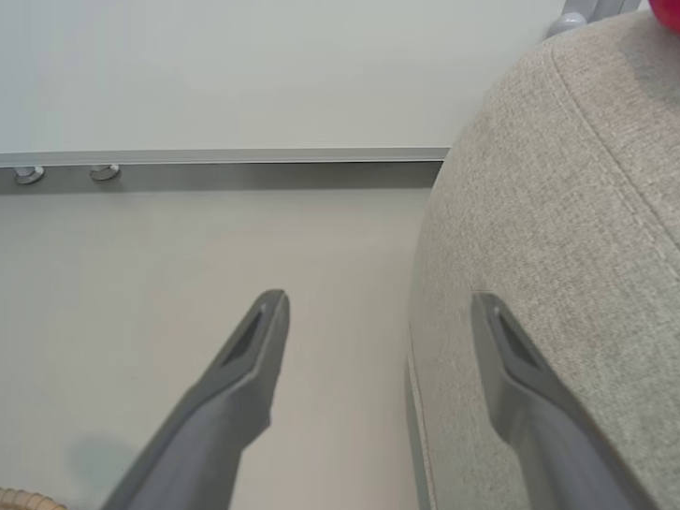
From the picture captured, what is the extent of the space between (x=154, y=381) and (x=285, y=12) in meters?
0.380

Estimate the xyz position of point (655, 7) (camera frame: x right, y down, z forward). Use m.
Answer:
(0.122, -0.096, 0.170)

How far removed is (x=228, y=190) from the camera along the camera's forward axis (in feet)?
2.095

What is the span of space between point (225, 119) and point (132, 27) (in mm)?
126

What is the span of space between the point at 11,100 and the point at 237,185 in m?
0.266

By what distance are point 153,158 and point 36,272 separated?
0.626 feet

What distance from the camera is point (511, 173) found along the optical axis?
0.609ft

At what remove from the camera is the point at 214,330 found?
1.601 ft

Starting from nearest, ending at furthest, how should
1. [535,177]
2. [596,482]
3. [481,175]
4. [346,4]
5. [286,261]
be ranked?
[596,482] < [535,177] < [481,175] < [346,4] < [286,261]

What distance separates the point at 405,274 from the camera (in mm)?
532

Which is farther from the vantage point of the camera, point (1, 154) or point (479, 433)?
point (1, 154)

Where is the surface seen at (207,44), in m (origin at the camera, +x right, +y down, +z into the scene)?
(-0.134, -0.213, 0.475)

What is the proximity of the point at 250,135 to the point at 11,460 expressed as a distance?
15.80 inches

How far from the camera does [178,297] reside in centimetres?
51.8

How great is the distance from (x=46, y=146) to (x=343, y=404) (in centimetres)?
46.8

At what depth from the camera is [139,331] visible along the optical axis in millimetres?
491

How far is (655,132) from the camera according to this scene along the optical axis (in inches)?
5.68

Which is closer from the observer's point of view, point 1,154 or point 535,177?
point 535,177

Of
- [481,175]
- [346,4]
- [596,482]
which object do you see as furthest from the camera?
[346,4]

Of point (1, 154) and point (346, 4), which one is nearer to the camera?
point (346, 4)

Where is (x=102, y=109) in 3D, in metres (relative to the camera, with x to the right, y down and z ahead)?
(-0.266, -0.162, 0.528)

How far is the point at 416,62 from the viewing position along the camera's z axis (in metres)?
0.487

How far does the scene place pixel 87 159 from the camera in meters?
0.578
